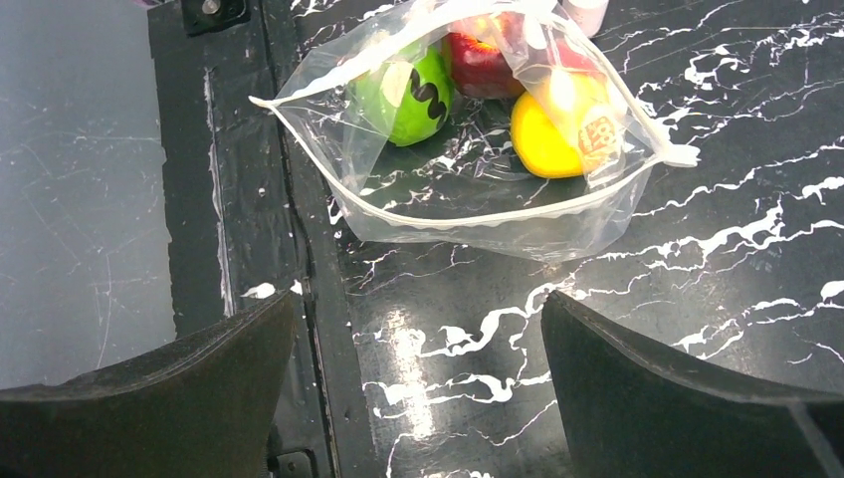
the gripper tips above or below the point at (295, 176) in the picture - below
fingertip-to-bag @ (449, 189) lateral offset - 26 mm to the right
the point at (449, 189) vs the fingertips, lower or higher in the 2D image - higher
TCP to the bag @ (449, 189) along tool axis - 179 mm
